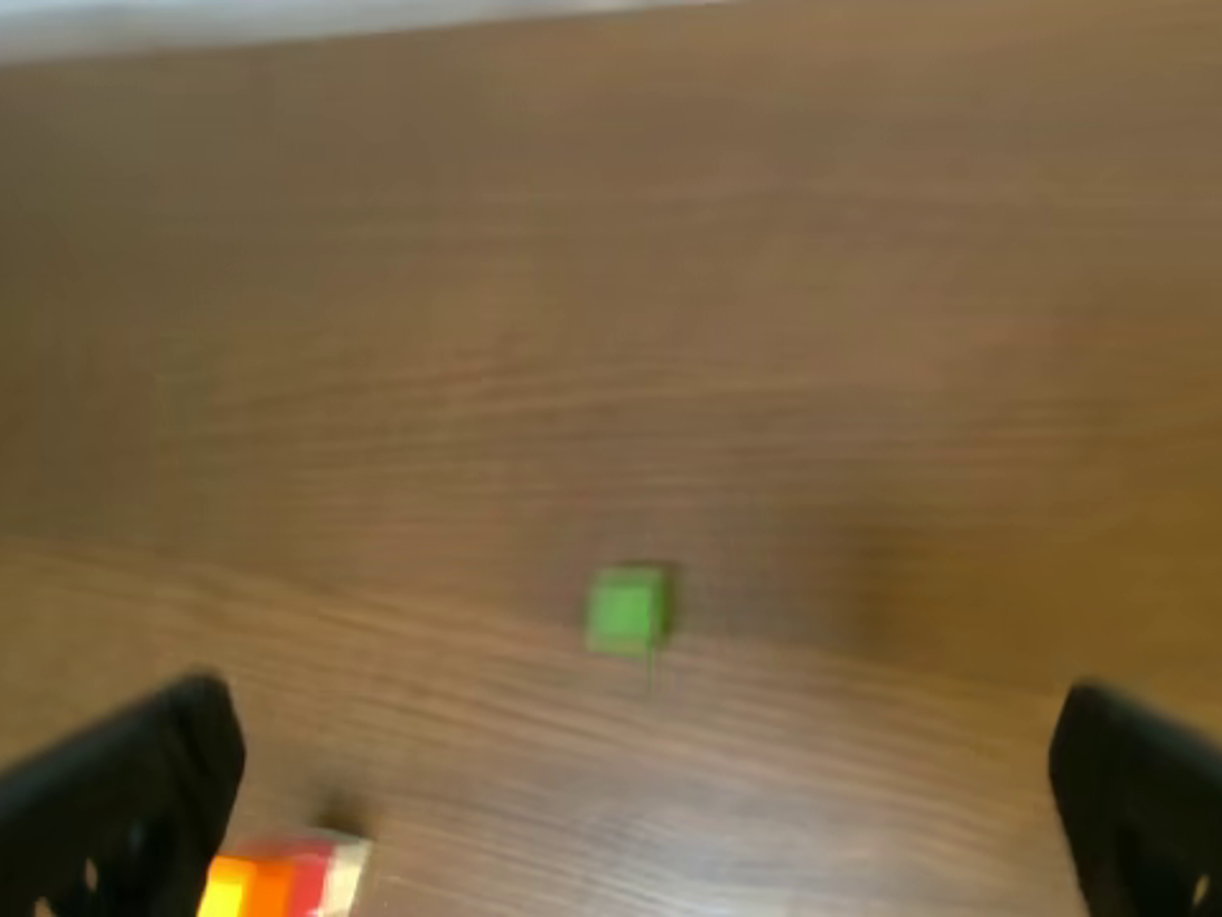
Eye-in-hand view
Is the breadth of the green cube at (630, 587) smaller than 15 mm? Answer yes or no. no
